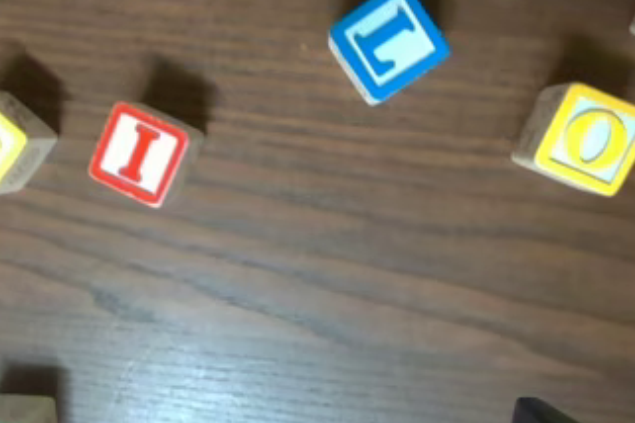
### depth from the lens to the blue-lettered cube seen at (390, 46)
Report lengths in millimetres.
215 mm

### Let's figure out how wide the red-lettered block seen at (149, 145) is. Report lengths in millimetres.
33 mm

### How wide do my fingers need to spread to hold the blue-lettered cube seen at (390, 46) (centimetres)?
3.1 cm

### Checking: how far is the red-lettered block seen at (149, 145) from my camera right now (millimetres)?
231 mm

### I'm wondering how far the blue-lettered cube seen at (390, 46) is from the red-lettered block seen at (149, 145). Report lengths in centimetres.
9.0 cm

